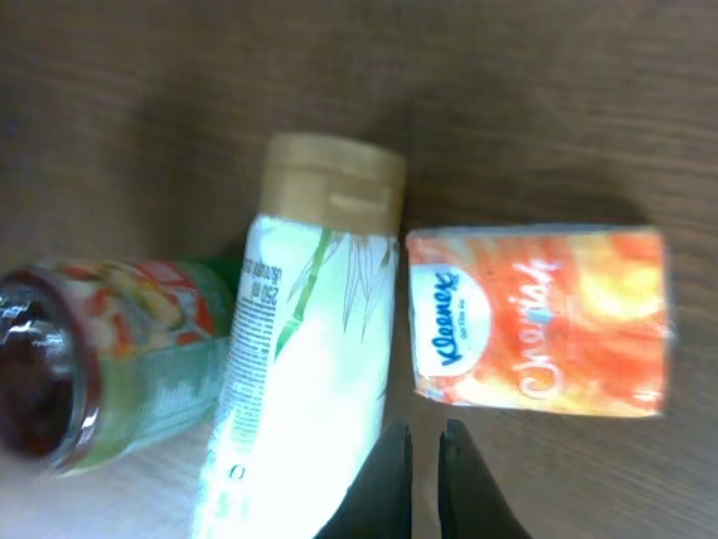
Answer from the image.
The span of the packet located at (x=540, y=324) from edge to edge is 2.8 inches.
